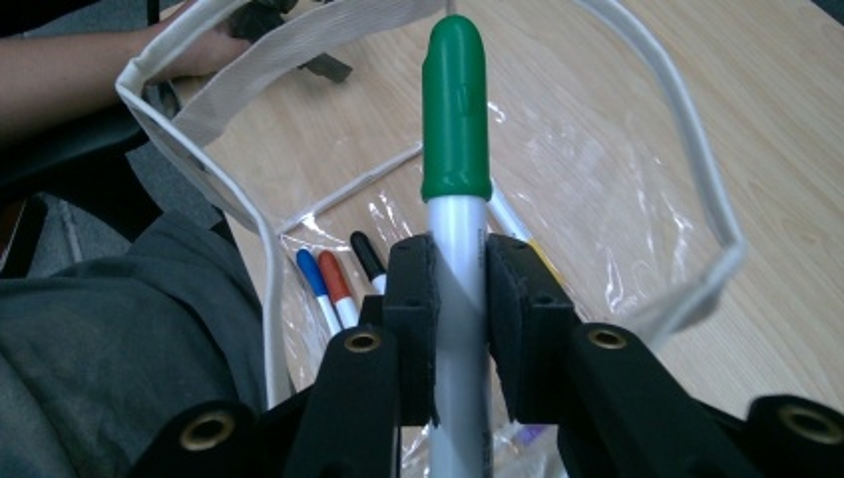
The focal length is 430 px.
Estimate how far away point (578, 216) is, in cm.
36.8
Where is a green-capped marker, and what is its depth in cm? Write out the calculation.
Position in the image: (456, 140)
Opposite edges: (422, 107), (486, 107)
Span in pixels = 486 - 422 = 64 px
Physical span ~ 1.7 cm
Distance = focal length * physical span / span in pixels = 430 * 1.7 / 64 = 11.4 cm
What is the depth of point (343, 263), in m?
0.369
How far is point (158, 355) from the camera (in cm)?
33.0
